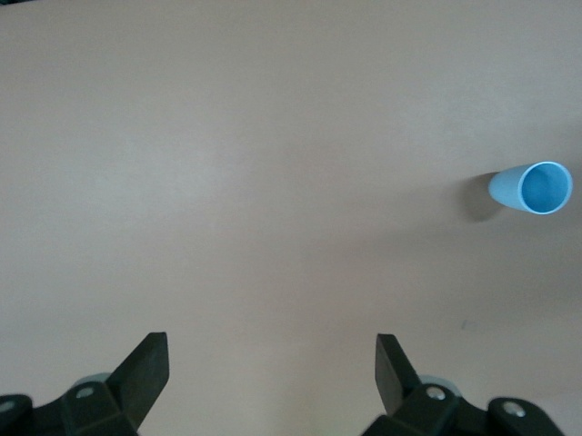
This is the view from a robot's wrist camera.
Range to point 357,404, in centimeters? Answer: 65.6 cm
Tell me how far it is between point 60,180 and point 477,190. [centimeters] Answer: 72.5 cm
How far off is point 477,190 from whoever took this picture, in centimeters? Answer: 61.2 cm
how far apart point 81,230 and point 356,384
[centimeters] Answer: 56.8 cm
how far is it point 293,407 to point 357,404
[centimeters] Answer: 12.1 cm
